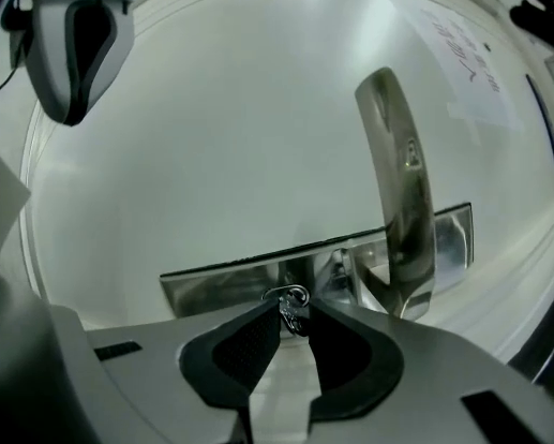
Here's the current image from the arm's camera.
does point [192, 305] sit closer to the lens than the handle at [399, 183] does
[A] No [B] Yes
[A] No
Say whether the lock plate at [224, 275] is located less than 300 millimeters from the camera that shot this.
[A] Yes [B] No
[A] Yes
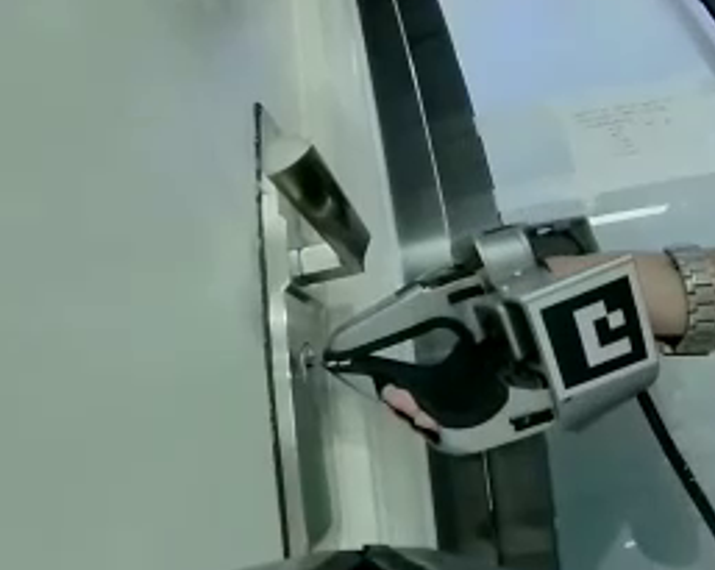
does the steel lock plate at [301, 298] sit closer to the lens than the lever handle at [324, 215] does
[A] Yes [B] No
[B] No
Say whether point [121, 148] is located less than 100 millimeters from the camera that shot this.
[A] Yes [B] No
[B] No
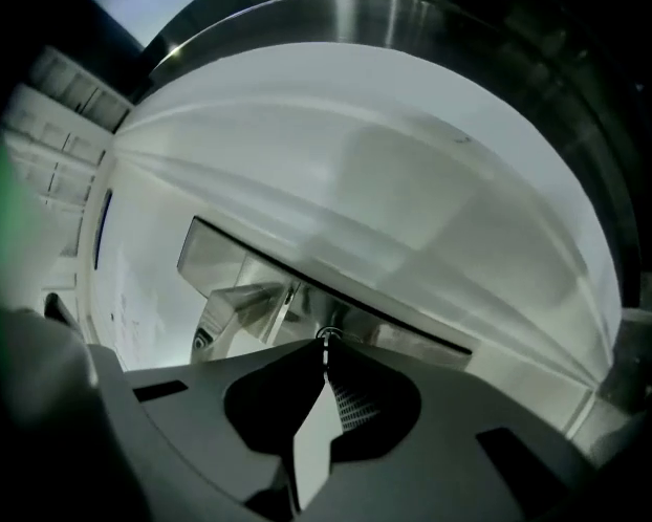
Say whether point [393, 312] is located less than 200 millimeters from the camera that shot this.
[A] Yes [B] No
[A] Yes
